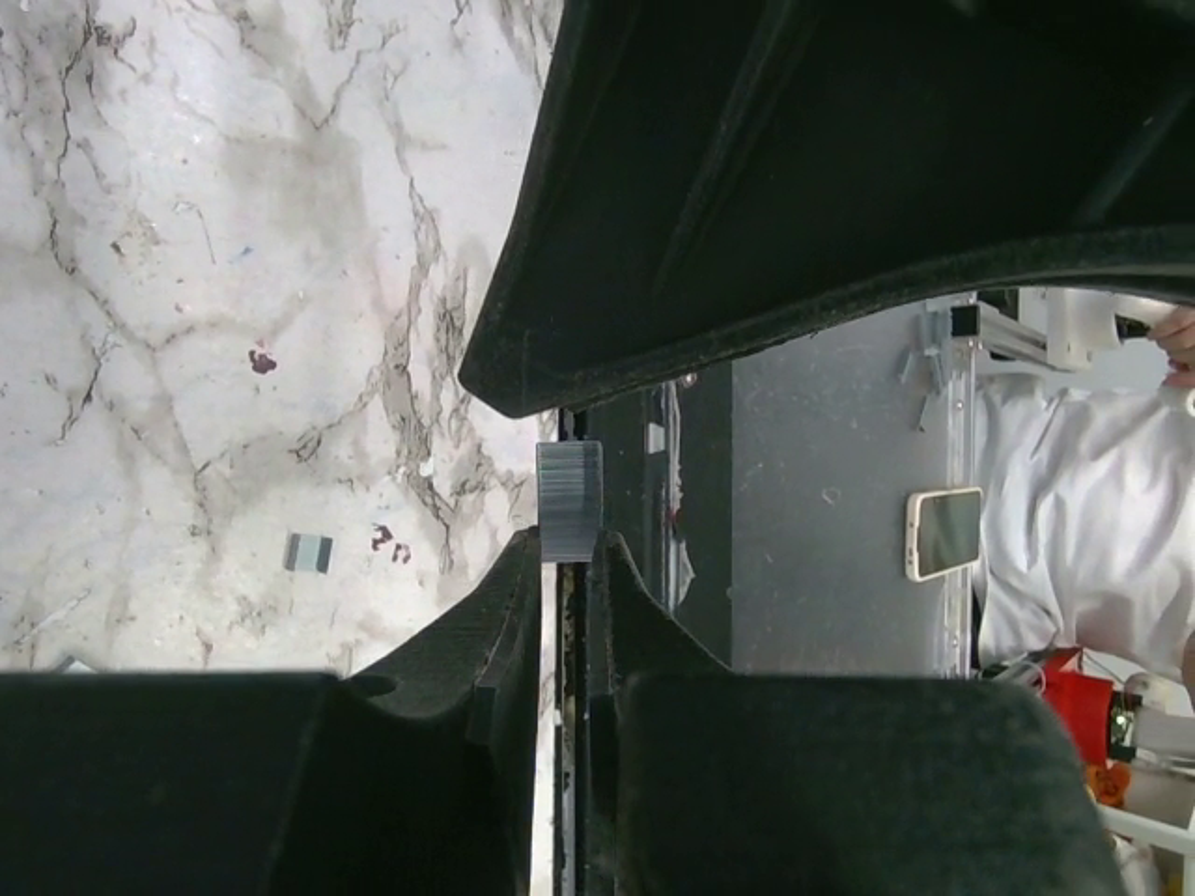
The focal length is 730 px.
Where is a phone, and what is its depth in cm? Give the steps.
Location: (943, 518)
Edges: (943, 491), (943, 574)
Size in the image = 574 − 491 = 83 px
Physical size ≈ 7.9 cm
Distance = focal length × physical size / size in the image = 730 × 7.9 / 83 = 69.5 cm
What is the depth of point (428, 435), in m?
0.30
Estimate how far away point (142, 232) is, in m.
0.23
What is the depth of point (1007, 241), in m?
0.08
